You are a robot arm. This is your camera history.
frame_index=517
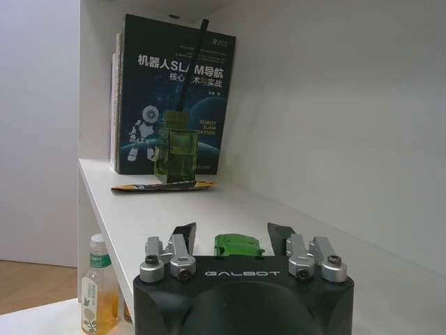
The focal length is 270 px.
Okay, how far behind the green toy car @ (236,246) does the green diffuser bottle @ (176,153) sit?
Behind the green toy car @ (236,246), at a greater camera distance, sits the green diffuser bottle @ (176,153), by 20.7 cm.
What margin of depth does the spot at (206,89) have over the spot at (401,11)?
How much farther the spot at (206,89) is than the spot at (401,11) from the camera: 25.4 cm.
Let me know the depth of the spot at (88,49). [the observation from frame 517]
The distance from the camera to the spot at (88,49) is 50.9 cm.
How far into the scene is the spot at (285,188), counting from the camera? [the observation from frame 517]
In camera coordinates, the spot at (285,188) has a depth of 40.1 cm.
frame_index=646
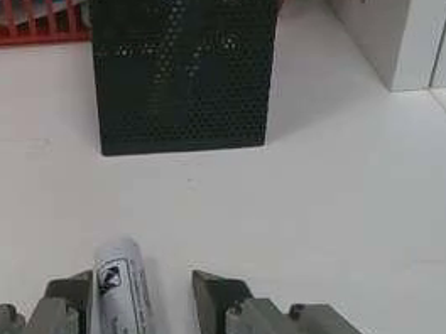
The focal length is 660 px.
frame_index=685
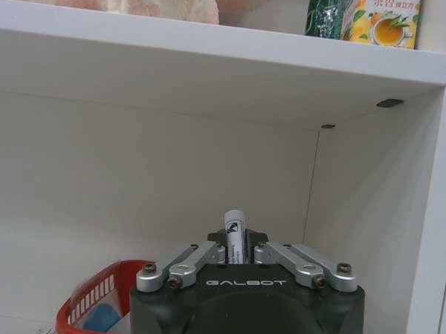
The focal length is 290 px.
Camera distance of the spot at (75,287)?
Along the camera's viewing axis, the spot at (75,287) is 41.5 cm out.
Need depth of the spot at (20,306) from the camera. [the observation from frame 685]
The spot at (20,306) has a depth from the camera of 41.7 cm.
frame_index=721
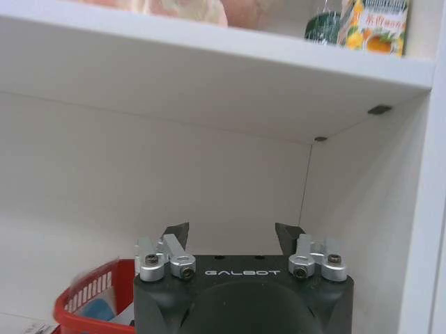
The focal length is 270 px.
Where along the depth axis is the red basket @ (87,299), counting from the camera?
The red basket @ (87,299) lies at roughly 30.1 cm from the camera.
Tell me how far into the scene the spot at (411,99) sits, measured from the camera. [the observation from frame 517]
The distance from the camera to the spot at (411,99) is 26.1 cm.
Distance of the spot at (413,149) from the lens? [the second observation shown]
The range from the camera to the spot at (413,149) is 29.7 cm.
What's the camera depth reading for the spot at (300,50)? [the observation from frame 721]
The distance from the camera to the spot at (300,50) is 17.4 cm.
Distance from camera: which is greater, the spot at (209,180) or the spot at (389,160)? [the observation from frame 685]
Between the spot at (389,160) and the spot at (209,180), the one that lies farther from the camera is the spot at (209,180).
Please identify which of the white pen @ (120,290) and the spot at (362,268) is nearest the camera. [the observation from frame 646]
Of the white pen @ (120,290) and the spot at (362,268), the shallower in depth is the white pen @ (120,290).
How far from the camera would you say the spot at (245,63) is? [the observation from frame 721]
Seen from the camera, the spot at (245,63) lies at a depth of 18.6 cm.
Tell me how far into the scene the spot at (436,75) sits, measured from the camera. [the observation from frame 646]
The spot at (436,75) appears at a camera distance of 32.8 cm.
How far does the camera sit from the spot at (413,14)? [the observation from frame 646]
The spot at (413,14) sits 30.5 cm from the camera.
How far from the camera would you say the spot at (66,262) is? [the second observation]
The z-distance from the camera to the spot at (66,262) is 23.8 cm.
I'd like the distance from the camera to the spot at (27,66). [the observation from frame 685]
Along the camera's viewing axis, the spot at (27,66) is 25.1 cm out.
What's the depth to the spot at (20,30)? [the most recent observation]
The spot at (20,30) has a depth from the camera of 19.6 cm.
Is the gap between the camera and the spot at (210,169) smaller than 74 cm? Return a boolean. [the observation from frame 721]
True
